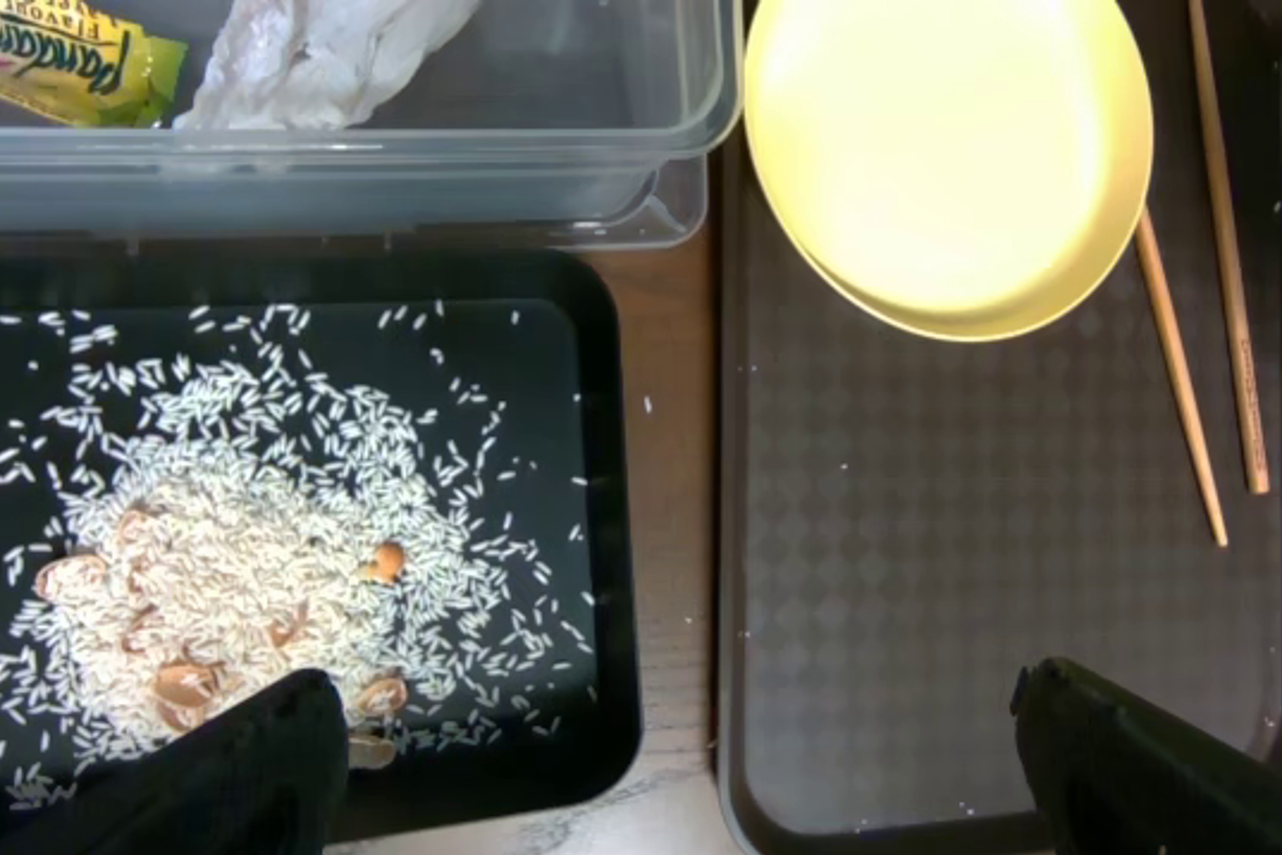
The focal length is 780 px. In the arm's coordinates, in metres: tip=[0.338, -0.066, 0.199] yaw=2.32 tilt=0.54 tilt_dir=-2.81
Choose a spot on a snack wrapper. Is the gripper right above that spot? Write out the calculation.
Snack wrapper: at (51, 56)
Going straight down, the gripper lands at: (544, 538)
Offset right in the image: about -0.159 m
Offset up in the image: about 0.157 m
Image right, in the arm's axes = (cos(yaw), sin(yaw)) = (cos(2.32), sin(2.32)) = (-0.681, 0.732)
Image up, in the arm's axes = (-sin(yaw), cos(yaw)) = (-0.732, -0.681)
Move = offset right * image right + offset up * image up = -0.159 * (-0.681, 0.732) + 0.157 * (-0.732, -0.681) = (-0.007, -0.223) m
Goal = tip + move = (0.338, -0.066) + (-0.007, -0.223) = (0.331, -0.289) m
Distance to move = sqrt((-0.007)^2 + (-0.223)^2) = 0.223 m
Lined up (within 0.02 m)? 0.223 >= 0.02, so no
